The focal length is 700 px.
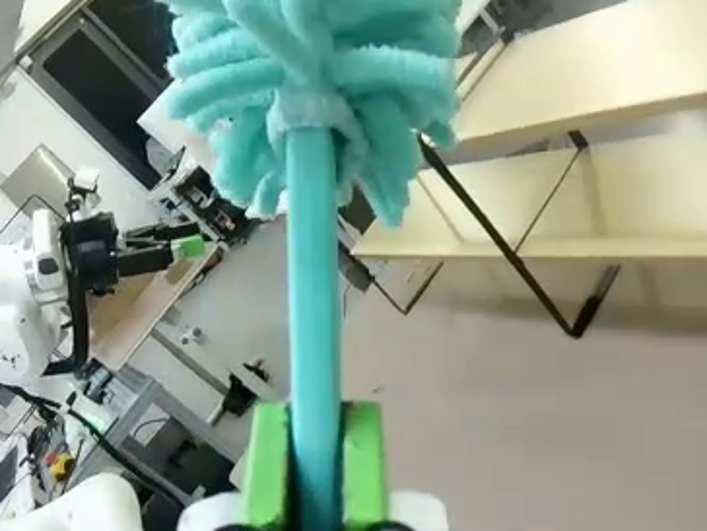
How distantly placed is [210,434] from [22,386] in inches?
73.67

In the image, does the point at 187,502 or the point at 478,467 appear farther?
the point at 187,502

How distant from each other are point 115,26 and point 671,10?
19.349 feet

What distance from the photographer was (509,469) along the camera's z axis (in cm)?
82.5

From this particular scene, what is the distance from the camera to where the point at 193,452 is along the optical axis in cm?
286.0

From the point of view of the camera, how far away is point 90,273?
2.557 feet

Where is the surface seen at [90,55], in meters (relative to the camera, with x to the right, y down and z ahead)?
(-2.271, -1.831, 5.655)

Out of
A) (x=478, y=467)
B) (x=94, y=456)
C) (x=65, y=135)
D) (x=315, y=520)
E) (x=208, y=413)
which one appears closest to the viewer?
(x=315, y=520)

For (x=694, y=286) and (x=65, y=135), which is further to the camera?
(x=65, y=135)

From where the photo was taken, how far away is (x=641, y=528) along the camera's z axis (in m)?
0.637

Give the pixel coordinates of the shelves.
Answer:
(638, 51)

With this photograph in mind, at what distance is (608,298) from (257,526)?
2.886 feet

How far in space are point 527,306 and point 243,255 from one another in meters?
4.288

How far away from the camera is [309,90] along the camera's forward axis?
0.433ft

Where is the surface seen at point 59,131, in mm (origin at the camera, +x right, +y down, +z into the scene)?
(-2522, -1158, 5635)

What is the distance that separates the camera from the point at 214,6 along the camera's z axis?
13.6 cm

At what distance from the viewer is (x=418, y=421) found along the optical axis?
40.17 inches

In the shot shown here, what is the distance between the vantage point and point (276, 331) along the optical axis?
3.794m
